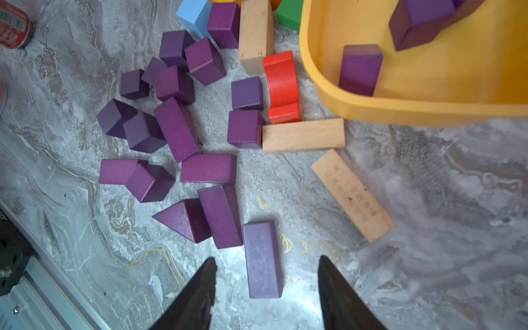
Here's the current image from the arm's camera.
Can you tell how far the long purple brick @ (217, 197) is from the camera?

roughly 18.0cm

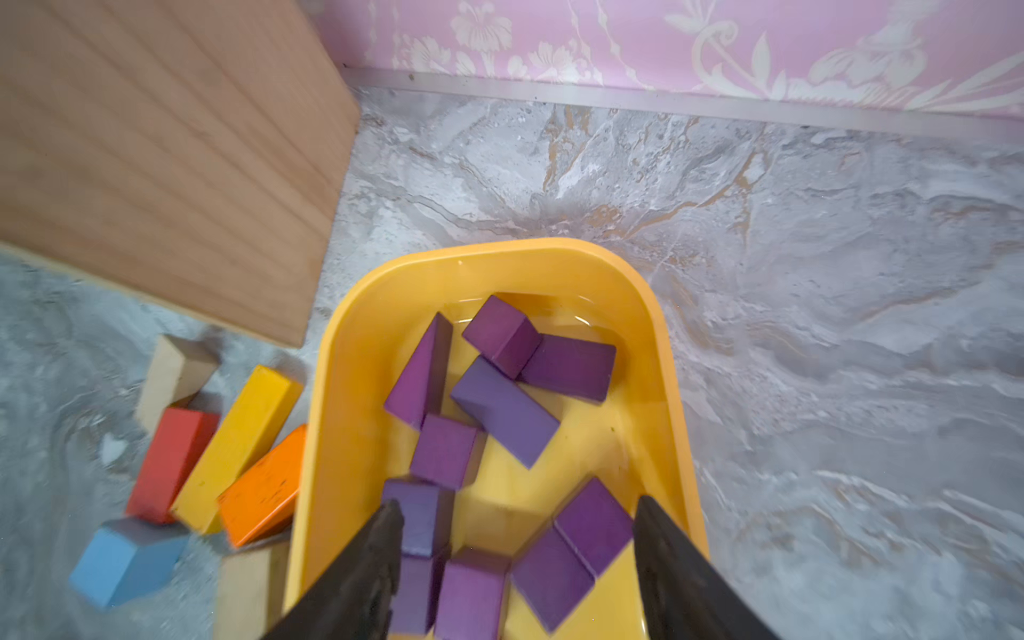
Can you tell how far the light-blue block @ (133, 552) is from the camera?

roughly 19.3cm

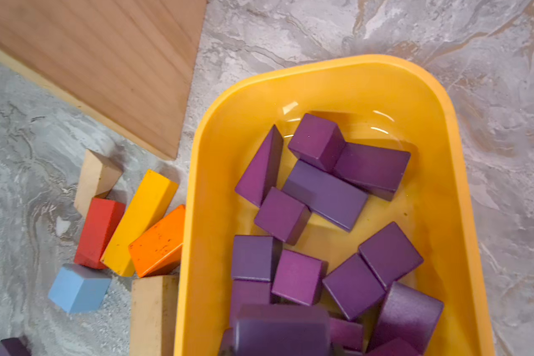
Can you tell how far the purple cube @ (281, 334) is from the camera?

roughly 8.6cm

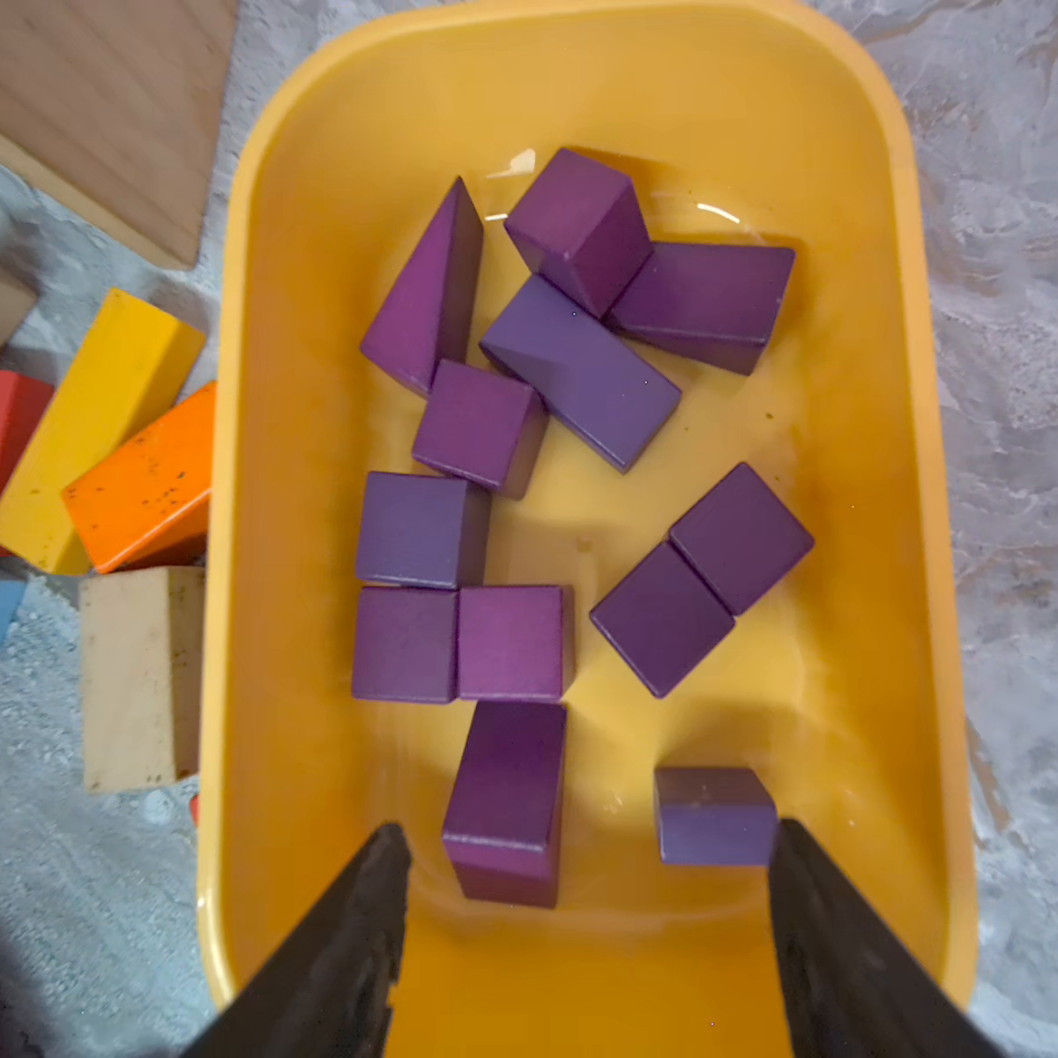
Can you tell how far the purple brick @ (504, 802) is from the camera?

roughly 16.5cm

